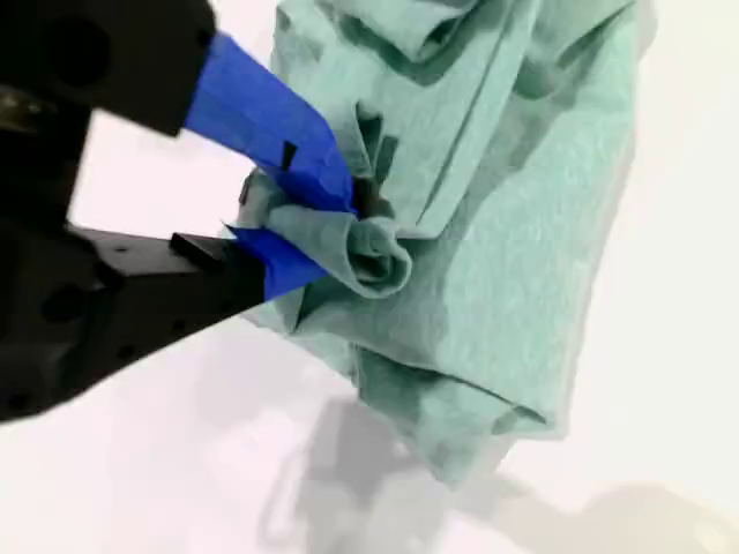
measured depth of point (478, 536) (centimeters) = 12.7
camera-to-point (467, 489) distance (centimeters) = 13.1
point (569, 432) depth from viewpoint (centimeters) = 11.7
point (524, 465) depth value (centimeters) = 12.2
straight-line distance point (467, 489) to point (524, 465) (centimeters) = 2.0
